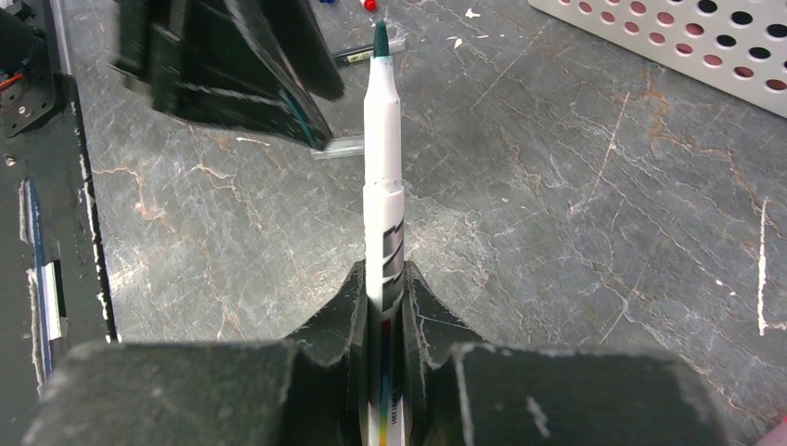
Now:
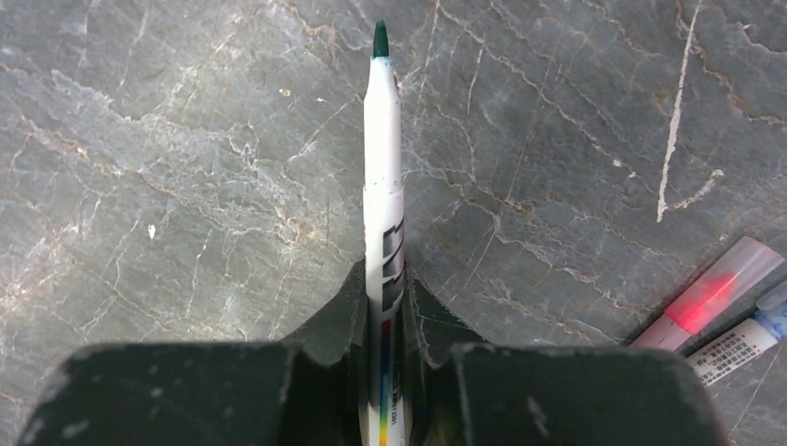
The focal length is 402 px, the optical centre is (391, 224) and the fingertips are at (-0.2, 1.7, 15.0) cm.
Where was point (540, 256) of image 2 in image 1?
[659, 339]
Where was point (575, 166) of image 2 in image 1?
[686, 278]
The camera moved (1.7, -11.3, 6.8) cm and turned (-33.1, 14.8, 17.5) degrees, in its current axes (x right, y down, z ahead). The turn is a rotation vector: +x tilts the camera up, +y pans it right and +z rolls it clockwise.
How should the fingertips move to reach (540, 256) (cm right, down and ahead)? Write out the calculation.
Match in image 1: (659, 339)
Lens distortion: small
Corrected for the turn = (659, 339) rotated by (33.1, -14.8, -17.5) degrees = (523, 36)
Parallax in y = 36 − 256 = -220 px
Pixels from centre = 36 − 224 = -188 px
Depth = (focal length × move down − pixels from centre × move ahead) ÷ parallax = (402 × (-11.3) − (-188) × 6.8) ÷ (-220) = (-4542.6 − (-1278.4)) ÷ (-220) = -3264.2 ÷ (-220) = 14.8 cm
Right of the camera = (x − centre x) × depth ÷ focal length = (540 − 391) × 14.8 ÷ 402 = 5.5 cm
Down from the camera = (y − centre y) × depth ÷ focal length = (256 − 224) × 14.8 ÷ 402 = 1.2 cm
Offset = (right, down, depth) − fingertips = (5.5, 1.2, 14.8) − (-0.2, 1.7, 15.0) = (5.7, -0.5, -0.2) cm
Would the fingertips close on that exact spot? no
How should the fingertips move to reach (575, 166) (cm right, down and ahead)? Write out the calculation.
Match in image 1: (686, 278)
Lens distortion: small
Corrected for the turn = (686, 278) rotated by (33.1, -14.8, -17.5) degrees = (546, -36)
Parallax in y = -36 − 166 = -202 px
Pixels from centre = -36 − 224 = -260 px
Depth = (focal length × move down − pixels from centre × move ahead) ÷ parallax = (402 × (-11.3) − (-260) × 6.8) ÷ (-202) = (-4542.6 − (-1768)) ÷ (-202) = -2774.6 ÷ (-202) = 13.7 cm
Right of the camera = (x − centre x) × depth ÷ focal length = (575 − 391) × 13.7 ÷ 402 = 6.3 cm
Down from the camera = (y − centre y) × depth ÷ focal length = (166 − 224) × 13.7 ÷ 402 = -2.0 cm
Offset = (right, down, depth) − fingertips = (6.3, -2.0, 13.7) − (-0.2, 1.7, 15.0) = (6.5, -3.7, -1.3) cm
Would the fingertips close on that exact spot? no
